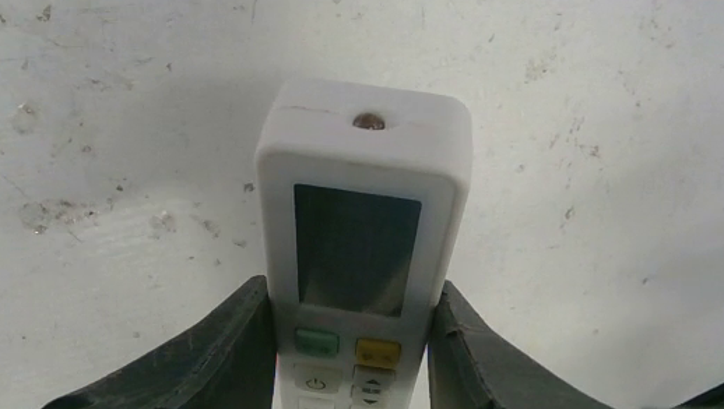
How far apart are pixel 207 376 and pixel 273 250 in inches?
1.43

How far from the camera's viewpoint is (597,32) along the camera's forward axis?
28.3 centimetres

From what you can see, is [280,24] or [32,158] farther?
[280,24]

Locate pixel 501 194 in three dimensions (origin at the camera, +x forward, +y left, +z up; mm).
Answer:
(287, -66, 5)

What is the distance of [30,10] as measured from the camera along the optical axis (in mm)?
181

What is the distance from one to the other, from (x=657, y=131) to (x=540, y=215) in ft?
0.28

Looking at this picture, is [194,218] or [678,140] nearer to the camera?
[194,218]

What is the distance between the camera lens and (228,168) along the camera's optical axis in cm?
22.3

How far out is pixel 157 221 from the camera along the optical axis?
0.714 ft

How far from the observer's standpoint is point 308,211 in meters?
0.11

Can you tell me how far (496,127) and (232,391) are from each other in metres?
0.21

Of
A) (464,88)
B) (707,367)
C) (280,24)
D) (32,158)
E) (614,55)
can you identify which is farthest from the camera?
(707,367)

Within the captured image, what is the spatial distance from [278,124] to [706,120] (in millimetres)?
317

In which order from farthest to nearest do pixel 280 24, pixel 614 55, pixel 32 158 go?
pixel 614 55 → pixel 280 24 → pixel 32 158

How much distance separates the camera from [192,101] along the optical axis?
8.28 inches

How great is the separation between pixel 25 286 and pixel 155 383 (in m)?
0.15

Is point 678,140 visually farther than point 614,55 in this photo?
Yes

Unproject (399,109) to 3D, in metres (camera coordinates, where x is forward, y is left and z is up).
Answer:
(0.108, -0.007, 0.017)

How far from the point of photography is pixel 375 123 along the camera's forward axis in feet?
0.35

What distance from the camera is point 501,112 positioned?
0.892ft

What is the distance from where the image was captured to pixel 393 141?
101 millimetres

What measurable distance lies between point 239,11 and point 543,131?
0.15 metres

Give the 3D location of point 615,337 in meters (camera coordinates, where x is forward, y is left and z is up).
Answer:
(0.364, -0.155, -0.081)
